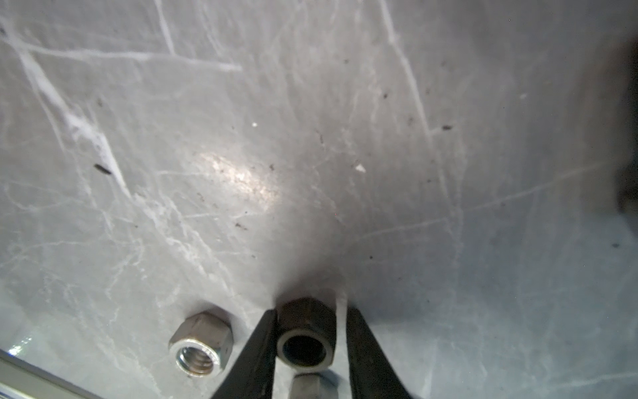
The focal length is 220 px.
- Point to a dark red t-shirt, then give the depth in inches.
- I can't find the dark red t-shirt in this picture.
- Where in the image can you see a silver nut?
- (200, 345)
